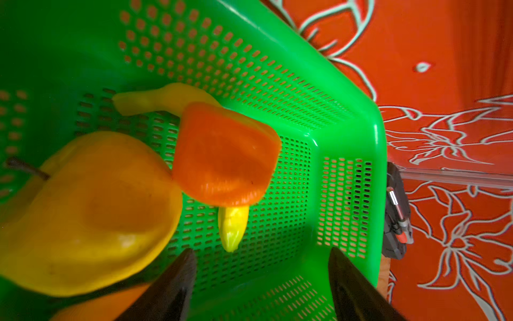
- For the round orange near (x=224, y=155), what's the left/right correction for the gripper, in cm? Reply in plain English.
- Maybe 2.0 cm left.
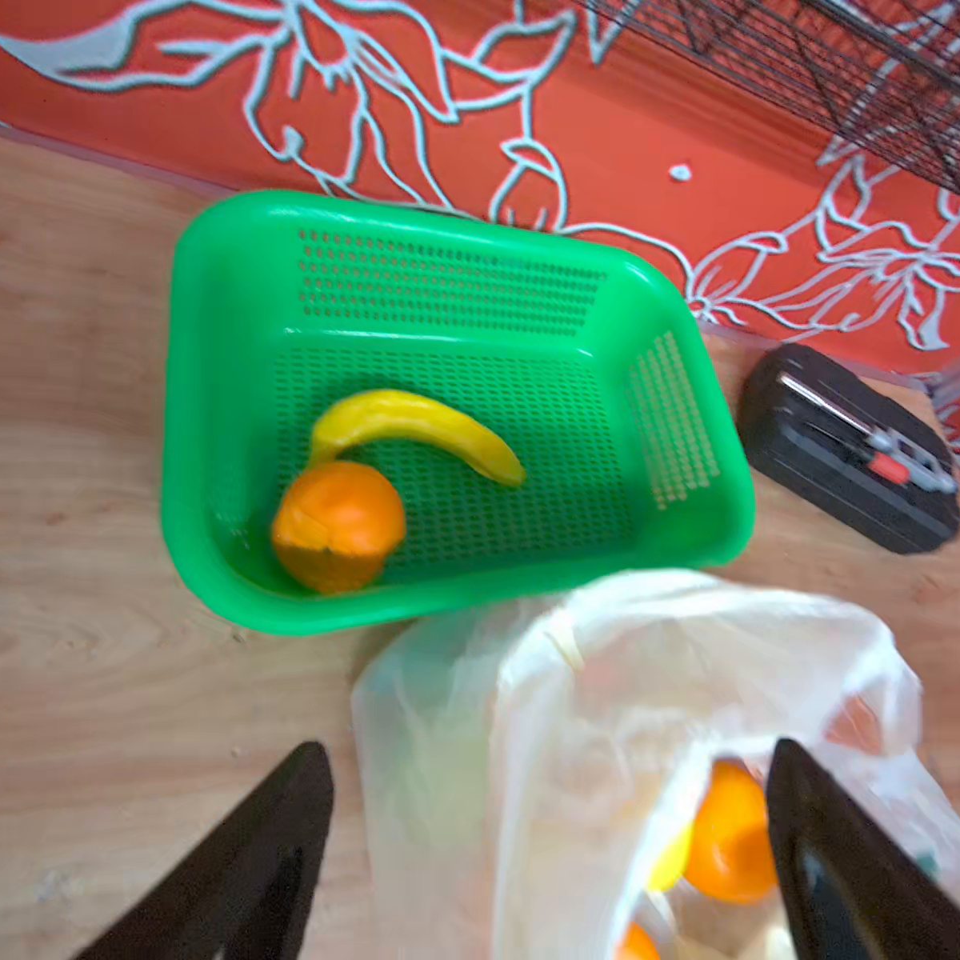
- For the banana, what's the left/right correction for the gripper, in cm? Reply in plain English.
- Maybe 9.1 cm left.
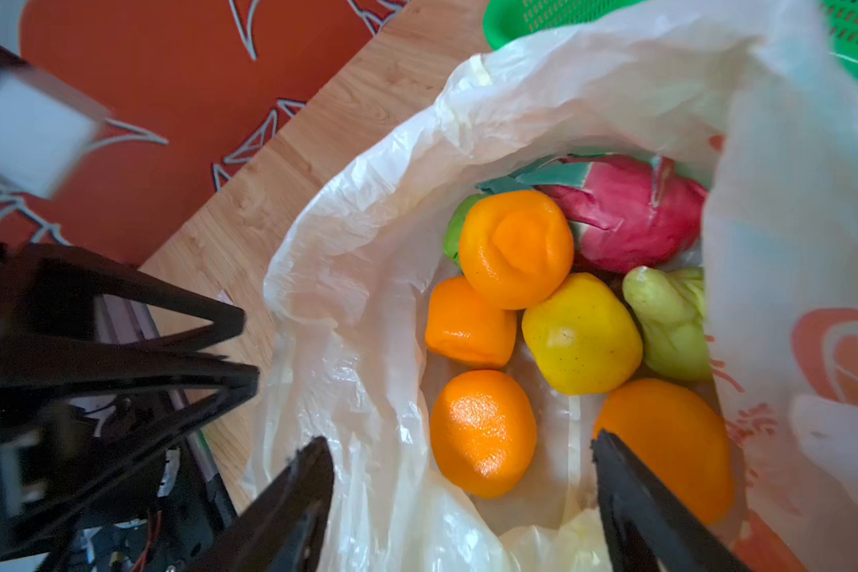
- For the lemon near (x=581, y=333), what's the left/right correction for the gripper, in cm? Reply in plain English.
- Maybe 7.4 cm right.
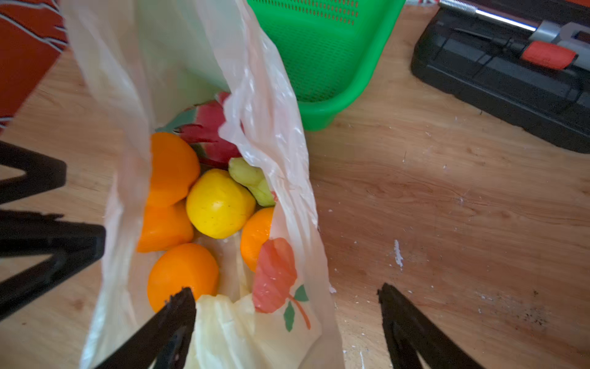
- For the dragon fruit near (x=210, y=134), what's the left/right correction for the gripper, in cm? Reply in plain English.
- Maybe 8.8 cm left.
